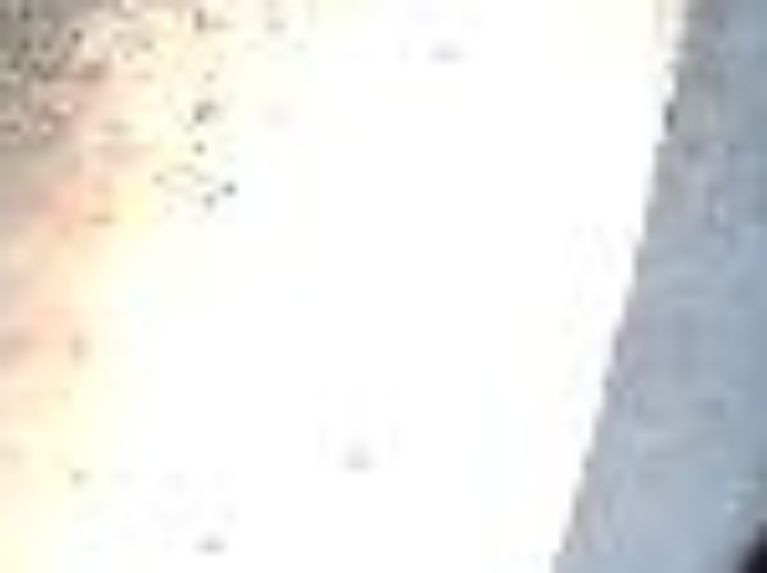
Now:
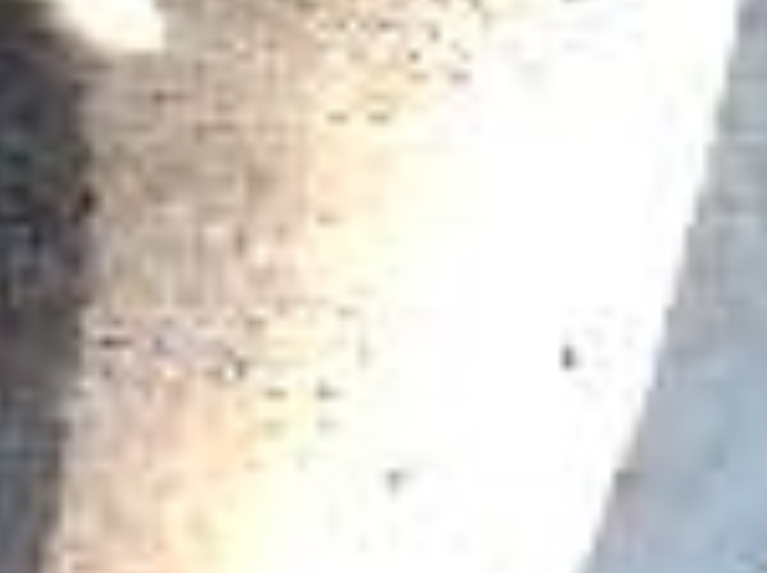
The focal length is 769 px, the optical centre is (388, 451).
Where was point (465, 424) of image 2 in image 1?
[250, 507]
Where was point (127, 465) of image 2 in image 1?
out of view
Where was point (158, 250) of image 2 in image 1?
out of view
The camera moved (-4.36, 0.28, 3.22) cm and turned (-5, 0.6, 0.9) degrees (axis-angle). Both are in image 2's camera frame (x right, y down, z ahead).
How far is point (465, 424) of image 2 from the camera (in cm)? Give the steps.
In image 1: (250, 507)
Lens distortion: small
With the camera's turn undone = (250, 507) rotated by (5, -0.6, -0.9) degrees = (242, 442)
Parallax in x = 242 - 465 = -223 px
Pixels from centre = 242 - 388 = -146 px
Depth = (focal length * move right - pixels from centre * move ahead) / parallax = (769 * (-4.36) - (-146) * 3.22) / (-223) = (-3352.84 - (-470.12)) / (-223) = -2882.72 / (-223) = 12.9 cm
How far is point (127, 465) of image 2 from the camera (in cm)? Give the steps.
In image 1: out of view, so can't triangulate
Depth ~ 9.8 cm
